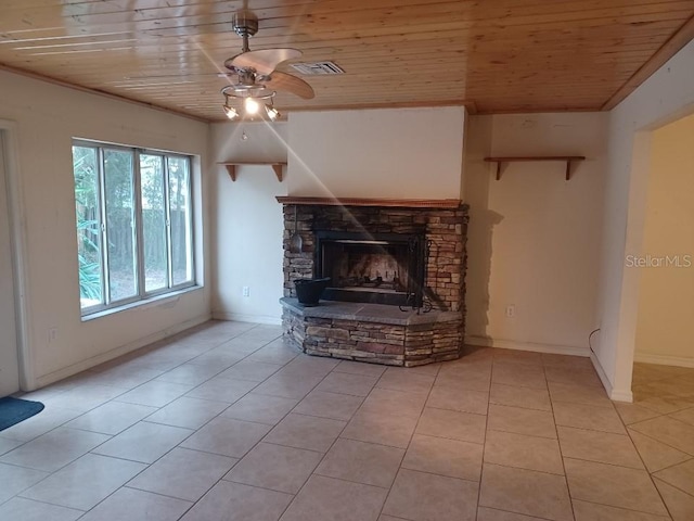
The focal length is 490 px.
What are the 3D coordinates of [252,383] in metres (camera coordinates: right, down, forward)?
(-0.75, 0.97, 3.88)

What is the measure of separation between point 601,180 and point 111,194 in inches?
175

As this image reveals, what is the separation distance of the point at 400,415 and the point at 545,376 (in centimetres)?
152

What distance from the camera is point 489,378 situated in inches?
160

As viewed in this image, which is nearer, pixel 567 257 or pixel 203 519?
pixel 203 519

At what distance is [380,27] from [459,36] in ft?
1.38

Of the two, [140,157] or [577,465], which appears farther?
[140,157]

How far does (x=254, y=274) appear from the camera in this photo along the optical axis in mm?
5613

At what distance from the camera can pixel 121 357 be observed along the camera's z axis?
175 inches

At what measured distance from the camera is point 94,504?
2.34 metres

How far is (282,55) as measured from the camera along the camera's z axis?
215 centimetres

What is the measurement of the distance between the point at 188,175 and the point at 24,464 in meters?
3.51

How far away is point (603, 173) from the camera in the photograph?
14.6 feet

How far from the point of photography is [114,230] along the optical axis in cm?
451

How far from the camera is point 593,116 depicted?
175 inches

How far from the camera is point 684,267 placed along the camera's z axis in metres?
4.34

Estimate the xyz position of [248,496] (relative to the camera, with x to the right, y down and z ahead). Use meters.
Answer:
(-0.48, 1.16, 2.42)

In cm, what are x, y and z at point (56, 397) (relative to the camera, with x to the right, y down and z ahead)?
(-208, 98, 354)

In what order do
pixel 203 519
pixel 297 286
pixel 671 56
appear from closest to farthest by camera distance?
pixel 203 519, pixel 671 56, pixel 297 286

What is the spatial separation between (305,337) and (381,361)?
746 millimetres

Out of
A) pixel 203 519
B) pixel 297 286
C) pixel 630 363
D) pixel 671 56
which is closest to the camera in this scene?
pixel 203 519

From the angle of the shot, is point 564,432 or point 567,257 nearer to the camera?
point 564,432

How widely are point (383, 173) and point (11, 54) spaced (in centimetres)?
291
